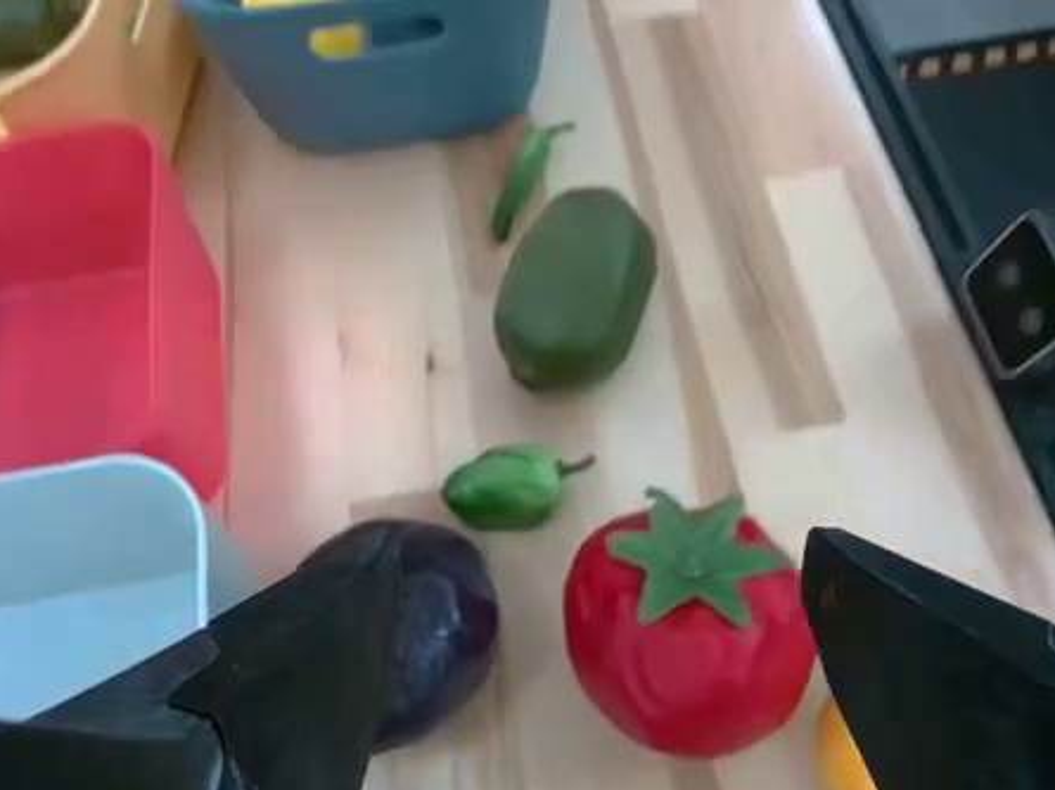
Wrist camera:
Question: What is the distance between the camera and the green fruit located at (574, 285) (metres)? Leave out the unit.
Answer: 0.248

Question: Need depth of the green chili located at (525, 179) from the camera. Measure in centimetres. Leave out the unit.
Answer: 31.0

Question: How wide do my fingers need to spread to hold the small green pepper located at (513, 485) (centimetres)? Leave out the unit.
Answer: 2.8

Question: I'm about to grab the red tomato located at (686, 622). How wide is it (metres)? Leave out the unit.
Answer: 0.063

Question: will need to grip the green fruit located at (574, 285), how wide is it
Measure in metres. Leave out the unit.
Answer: 0.047

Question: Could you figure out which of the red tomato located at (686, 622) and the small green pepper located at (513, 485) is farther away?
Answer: small green pepper

